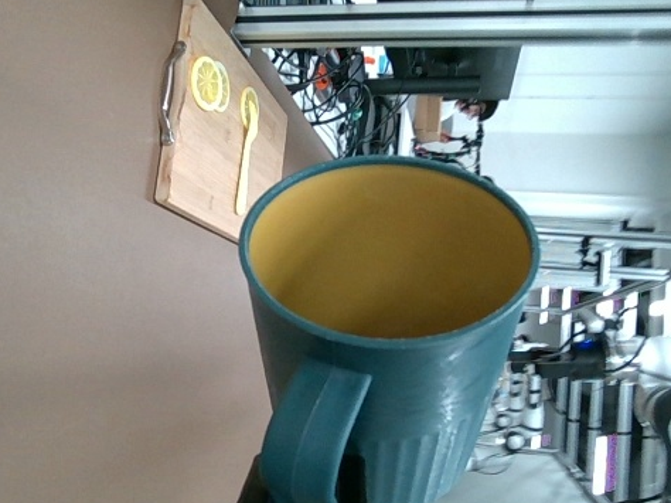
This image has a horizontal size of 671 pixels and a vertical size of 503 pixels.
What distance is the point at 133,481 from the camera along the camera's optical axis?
0.566 metres

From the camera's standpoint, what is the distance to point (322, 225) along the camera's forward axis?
0.177 metres

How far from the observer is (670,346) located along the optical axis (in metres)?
0.907

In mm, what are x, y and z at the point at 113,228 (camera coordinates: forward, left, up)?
(519, 208, 21)

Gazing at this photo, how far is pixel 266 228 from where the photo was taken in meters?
0.155

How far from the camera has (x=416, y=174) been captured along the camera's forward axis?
6.82 inches

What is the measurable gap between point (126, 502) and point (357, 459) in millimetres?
504

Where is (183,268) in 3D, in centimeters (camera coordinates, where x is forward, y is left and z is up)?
(65.2, 18.0, -2.1)

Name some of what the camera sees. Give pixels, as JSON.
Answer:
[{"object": "cup", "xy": [387, 336]}]

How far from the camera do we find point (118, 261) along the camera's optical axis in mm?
528

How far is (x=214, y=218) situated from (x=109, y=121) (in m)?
0.205

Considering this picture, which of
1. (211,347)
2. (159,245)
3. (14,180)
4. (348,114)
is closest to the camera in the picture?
(14,180)

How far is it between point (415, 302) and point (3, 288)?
33.7 cm

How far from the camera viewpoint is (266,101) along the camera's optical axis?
83.5 cm

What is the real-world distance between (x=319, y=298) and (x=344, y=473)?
0.064 metres

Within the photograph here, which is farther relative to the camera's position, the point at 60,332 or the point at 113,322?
the point at 113,322

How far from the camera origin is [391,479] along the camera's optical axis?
0.148m

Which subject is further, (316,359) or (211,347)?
(211,347)
